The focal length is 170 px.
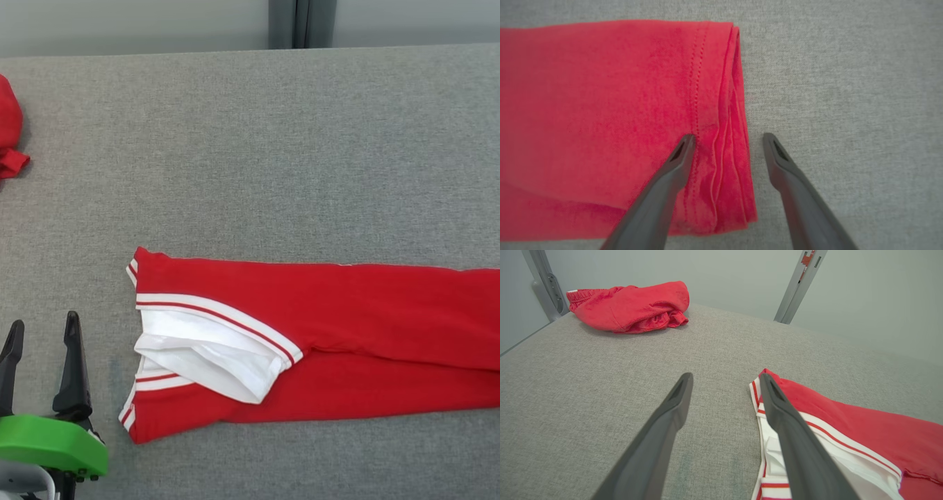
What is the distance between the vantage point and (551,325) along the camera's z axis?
279 millimetres

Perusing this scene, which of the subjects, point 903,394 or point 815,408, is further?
point 903,394

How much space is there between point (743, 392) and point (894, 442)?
0.650 ft

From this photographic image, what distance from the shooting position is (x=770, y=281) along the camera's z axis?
2.065 ft

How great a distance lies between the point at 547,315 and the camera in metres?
0.647

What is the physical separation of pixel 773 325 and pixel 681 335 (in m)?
0.230

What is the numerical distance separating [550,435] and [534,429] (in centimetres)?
1.9

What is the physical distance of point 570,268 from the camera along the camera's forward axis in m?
0.661

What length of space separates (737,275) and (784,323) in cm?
28.4

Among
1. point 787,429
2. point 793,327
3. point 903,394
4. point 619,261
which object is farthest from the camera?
point 619,261

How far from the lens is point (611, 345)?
250mm

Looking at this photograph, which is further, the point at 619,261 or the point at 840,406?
the point at 619,261

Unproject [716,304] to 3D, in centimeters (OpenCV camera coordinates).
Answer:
(-2.0, -26.9, 70.7)

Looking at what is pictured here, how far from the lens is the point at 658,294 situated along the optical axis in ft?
0.903

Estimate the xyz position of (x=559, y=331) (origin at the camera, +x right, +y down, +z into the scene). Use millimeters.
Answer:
(-264, -62, 265)

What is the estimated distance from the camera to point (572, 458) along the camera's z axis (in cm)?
14.6

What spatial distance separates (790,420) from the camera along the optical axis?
7.4cm

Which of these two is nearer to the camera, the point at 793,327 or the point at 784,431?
the point at 784,431

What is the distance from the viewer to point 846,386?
27.3cm

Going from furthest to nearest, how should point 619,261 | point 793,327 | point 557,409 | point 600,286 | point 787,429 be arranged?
point 600,286, point 619,261, point 793,327, point 557,409, point 787,429

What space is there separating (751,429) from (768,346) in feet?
0.565

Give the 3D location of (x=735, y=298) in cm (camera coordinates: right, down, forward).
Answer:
(5.8, -28.5, 68.4)

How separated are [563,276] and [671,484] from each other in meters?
0.965
